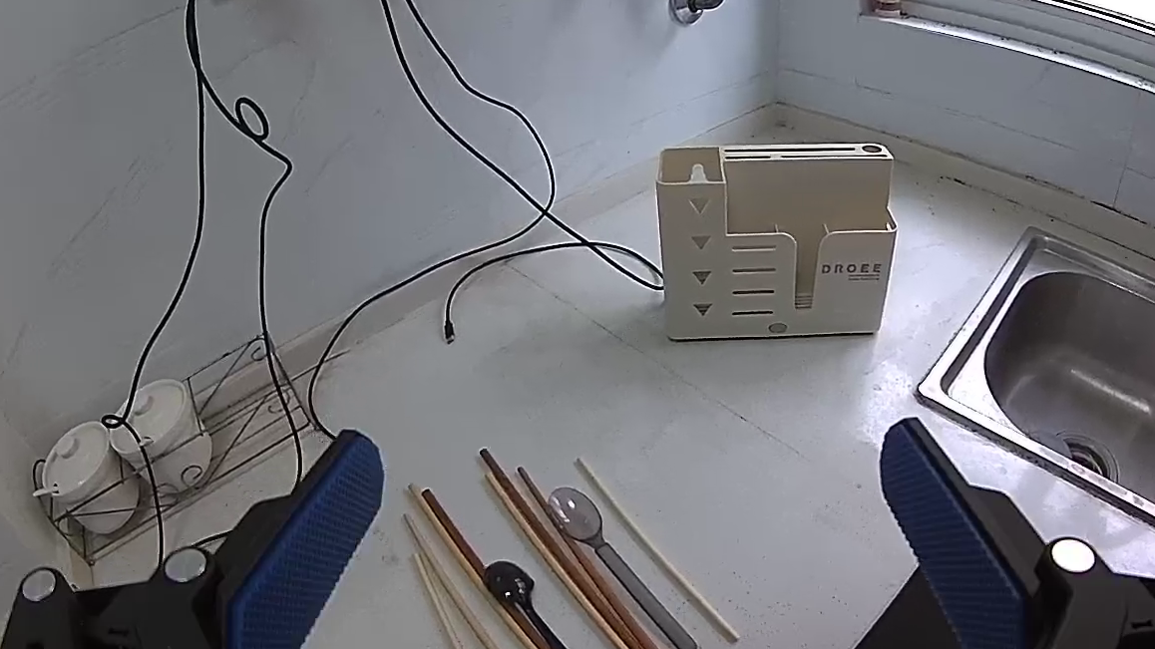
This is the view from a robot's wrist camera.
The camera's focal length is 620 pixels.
how far the bench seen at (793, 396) from the black spoon seen at (518, 595)

28.6 centimetres.

What's the depth to the black spoon?

37.5 centimetres.

Am I right that the cream holder is wider than 10 centimetres?

Yes.

Estimate how far from the lens the outermost pale chopstick is.

40.3 centimetres.

